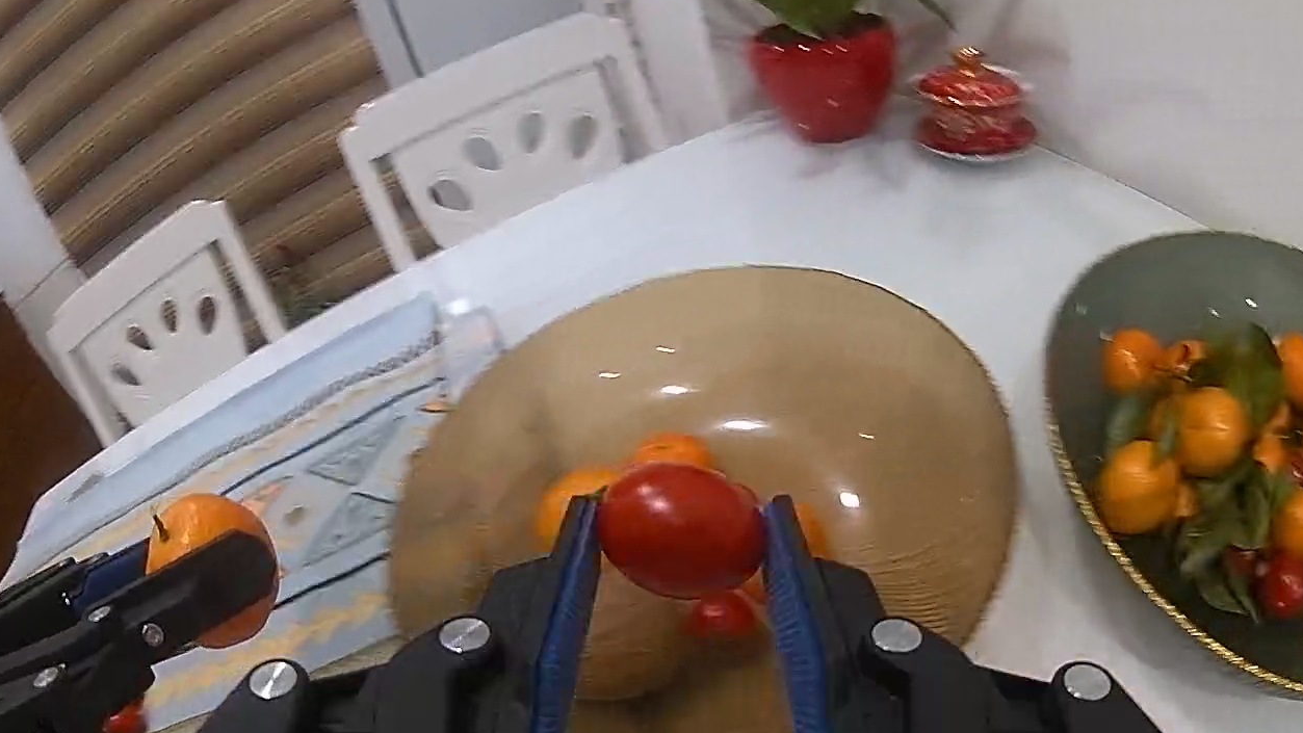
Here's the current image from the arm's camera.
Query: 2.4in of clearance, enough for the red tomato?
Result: Yep.
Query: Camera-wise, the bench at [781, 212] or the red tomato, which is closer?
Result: The red tomato.
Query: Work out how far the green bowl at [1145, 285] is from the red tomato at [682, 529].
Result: Around 12.1in.
